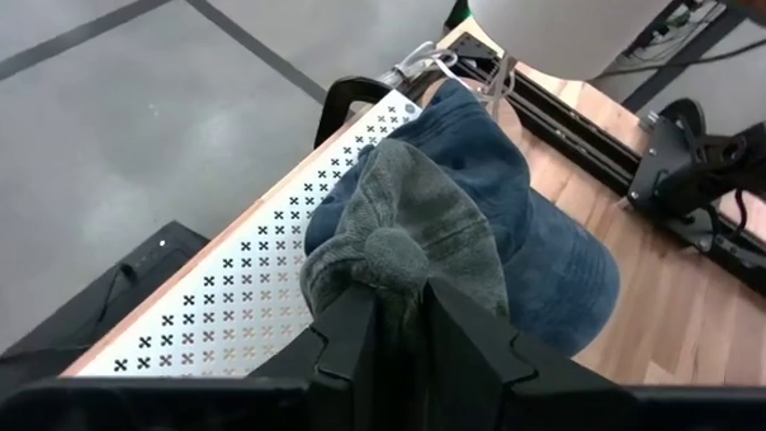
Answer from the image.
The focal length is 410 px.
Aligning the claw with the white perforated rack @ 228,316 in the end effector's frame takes 9.0 cm to the left and 7.4 cm down.
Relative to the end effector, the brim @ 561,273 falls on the right.
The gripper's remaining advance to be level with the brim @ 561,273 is 15.3 cm.
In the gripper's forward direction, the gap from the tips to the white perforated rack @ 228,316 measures 11.4 cm.
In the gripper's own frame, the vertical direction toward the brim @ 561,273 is down.
